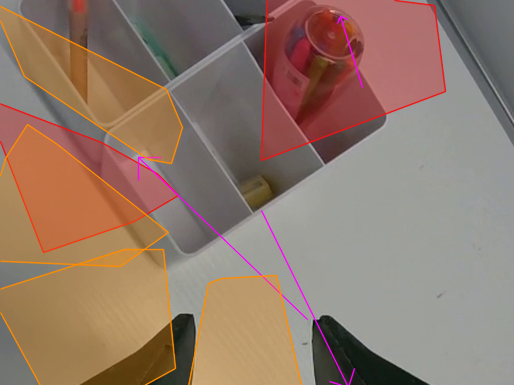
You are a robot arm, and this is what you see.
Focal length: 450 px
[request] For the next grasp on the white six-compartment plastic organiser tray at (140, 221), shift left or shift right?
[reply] left
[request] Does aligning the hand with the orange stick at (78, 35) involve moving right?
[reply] nope
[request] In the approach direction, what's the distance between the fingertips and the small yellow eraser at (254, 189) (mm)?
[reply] 175 mm
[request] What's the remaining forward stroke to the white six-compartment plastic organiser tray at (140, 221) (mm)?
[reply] 146 mm
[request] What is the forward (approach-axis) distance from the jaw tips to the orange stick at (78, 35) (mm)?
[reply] 218 mm
